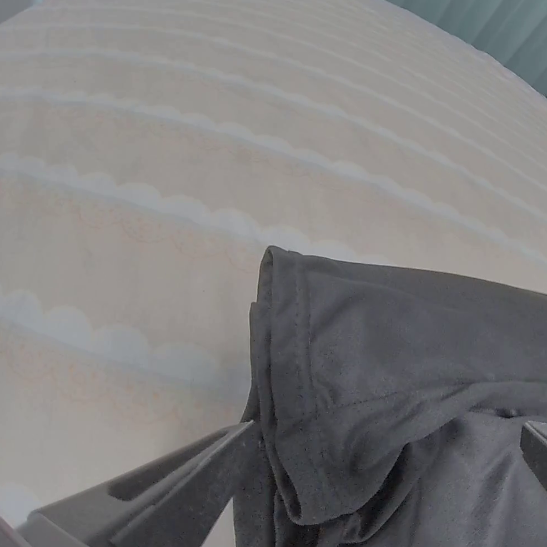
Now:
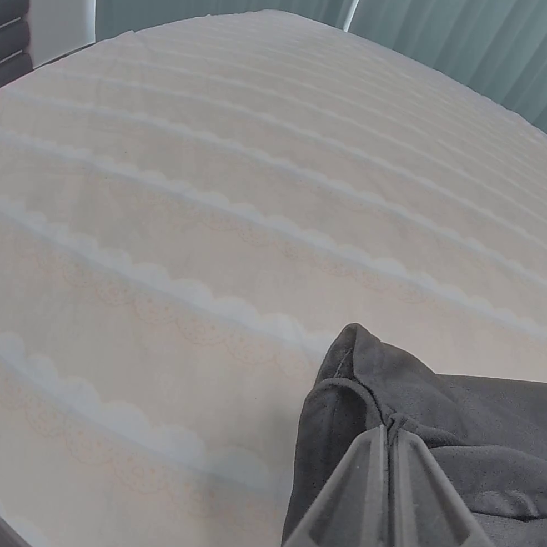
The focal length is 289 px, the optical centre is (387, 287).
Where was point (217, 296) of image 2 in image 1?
[165, 196]
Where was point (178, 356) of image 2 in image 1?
[123, 255]
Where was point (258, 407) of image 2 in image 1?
[207, 300]
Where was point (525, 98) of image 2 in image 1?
[496, 41]
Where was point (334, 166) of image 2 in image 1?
[290, 82]
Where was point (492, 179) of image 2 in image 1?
[458, 105]
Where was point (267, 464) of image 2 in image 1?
[217, 359]
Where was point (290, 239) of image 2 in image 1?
[243, 142]
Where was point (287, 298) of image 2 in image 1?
[240, 195]
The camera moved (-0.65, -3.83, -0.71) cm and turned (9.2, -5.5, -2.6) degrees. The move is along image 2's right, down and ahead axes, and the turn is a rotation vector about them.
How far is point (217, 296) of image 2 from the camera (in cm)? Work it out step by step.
Same point in image 1: (165, 196)
Lens distortion: too large to triangulate
Estimated depth ≈ 15.4 cm
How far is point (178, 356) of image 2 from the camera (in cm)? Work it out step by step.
Same point in image 1: (123, 255)
Lens distortion: too large to triangulate
Estimated depth ≈ 12.7 cm
